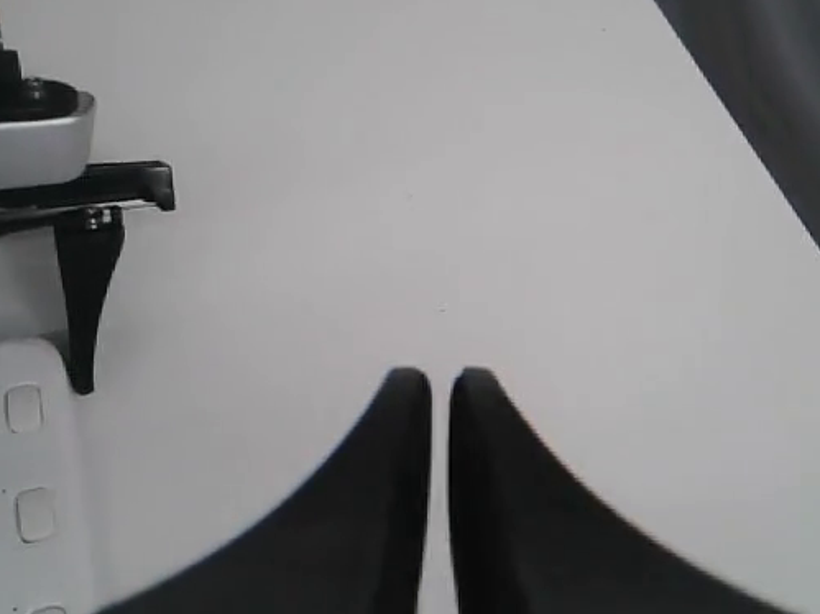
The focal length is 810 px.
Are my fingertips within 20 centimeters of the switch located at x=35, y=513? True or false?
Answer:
false
